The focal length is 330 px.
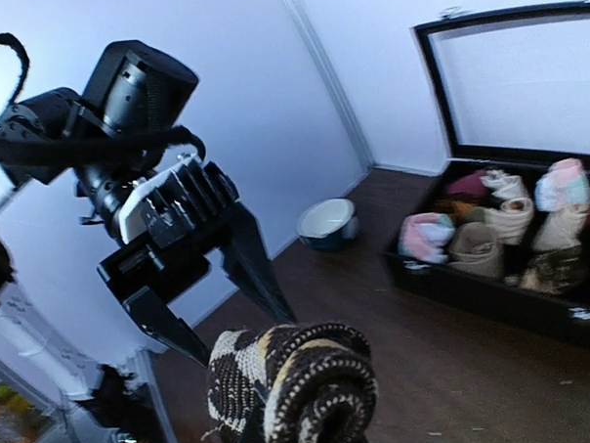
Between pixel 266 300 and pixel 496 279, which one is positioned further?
pixel 496 279

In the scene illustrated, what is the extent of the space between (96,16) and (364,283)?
682 millimetres

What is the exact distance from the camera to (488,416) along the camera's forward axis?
275 millimetres

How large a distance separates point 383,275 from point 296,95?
1.455ft

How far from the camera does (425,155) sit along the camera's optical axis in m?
0.676

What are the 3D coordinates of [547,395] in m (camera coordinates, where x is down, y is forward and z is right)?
(0.190, 0.252, 0.273)

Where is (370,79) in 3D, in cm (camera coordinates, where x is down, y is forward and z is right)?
(-30.5, 65.9, 16.3)

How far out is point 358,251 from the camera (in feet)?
1.953

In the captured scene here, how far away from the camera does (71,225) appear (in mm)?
539

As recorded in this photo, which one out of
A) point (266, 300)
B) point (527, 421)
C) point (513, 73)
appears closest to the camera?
point (266, 300)

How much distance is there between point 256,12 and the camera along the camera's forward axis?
0.615 m

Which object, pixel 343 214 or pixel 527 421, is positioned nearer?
pixel 527 421

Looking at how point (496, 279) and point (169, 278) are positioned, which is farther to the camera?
point (496, 279)

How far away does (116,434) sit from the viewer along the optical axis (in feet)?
1.530

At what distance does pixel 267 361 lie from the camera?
0.084 meters

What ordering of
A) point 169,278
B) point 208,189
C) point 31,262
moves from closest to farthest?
1. point 208,189
2. point 169,278
3. point 31,262

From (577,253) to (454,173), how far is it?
27.7cm

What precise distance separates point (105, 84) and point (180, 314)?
0.603 meters

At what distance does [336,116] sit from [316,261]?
37.4 centimetres

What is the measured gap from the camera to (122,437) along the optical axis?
1.491 ft

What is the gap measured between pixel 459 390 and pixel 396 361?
0.096 meters

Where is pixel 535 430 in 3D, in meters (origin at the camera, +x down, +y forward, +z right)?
(0.219, 0.232, 0.249)

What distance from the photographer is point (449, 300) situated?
407 millimetres
